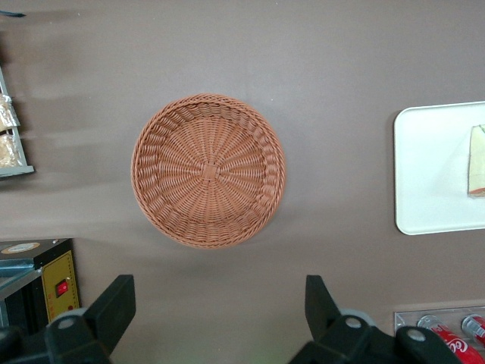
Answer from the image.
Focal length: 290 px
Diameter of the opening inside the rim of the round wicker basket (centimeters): 27.8
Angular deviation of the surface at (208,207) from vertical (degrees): 87
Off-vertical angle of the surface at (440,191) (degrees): 90
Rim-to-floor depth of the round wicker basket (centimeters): 4.4
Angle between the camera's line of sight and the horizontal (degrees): 83
